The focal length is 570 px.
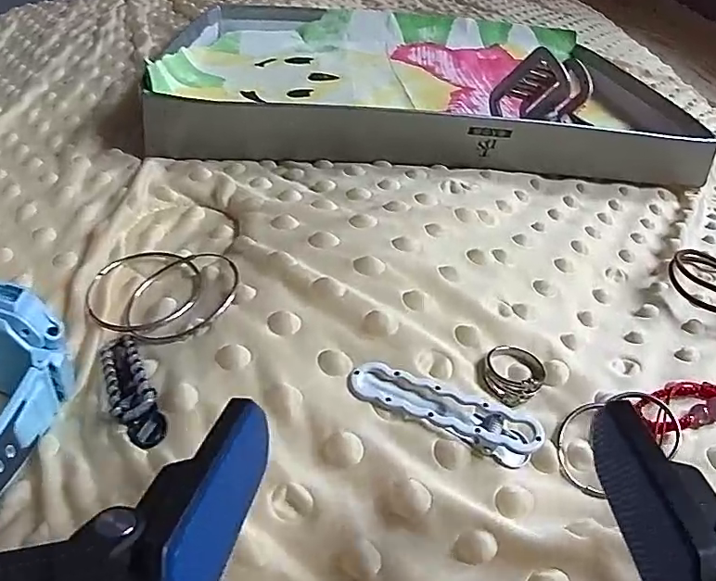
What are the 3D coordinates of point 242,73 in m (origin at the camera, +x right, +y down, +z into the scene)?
(-0.087, -0.155, 0.390)

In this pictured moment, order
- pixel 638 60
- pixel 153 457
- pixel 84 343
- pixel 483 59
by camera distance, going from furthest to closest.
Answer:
pixel 638 60 > pixel 483 59 > pixel 84 343 > pixel 153 457

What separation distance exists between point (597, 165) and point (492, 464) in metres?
0.215

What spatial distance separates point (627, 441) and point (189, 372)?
122 mm

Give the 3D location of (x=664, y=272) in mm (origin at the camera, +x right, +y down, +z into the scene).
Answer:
(142, -7, 240)

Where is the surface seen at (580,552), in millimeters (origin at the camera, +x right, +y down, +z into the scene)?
(56, 70, 131)

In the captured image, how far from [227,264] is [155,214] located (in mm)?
54

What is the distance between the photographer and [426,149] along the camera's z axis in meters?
0.287

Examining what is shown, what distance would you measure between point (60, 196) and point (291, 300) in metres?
0.135

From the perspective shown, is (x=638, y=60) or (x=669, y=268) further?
(x=638, y=60)

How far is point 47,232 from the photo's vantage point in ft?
0.718

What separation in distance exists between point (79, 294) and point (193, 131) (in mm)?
114

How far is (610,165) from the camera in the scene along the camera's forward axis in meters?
0.301

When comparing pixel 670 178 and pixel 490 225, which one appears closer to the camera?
pixel 490 225

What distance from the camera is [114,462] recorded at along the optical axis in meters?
0.139

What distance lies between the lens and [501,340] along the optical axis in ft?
0.620

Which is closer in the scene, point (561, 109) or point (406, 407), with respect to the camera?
point (406, 407)

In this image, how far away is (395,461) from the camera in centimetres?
14.9

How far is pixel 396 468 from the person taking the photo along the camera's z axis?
0.484ft

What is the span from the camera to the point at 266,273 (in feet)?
0.658

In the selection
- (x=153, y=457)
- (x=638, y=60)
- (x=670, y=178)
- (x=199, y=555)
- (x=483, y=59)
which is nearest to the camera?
(x=199, y=555)

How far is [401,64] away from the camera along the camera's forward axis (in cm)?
44.6

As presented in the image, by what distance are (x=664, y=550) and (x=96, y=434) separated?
0.462ft
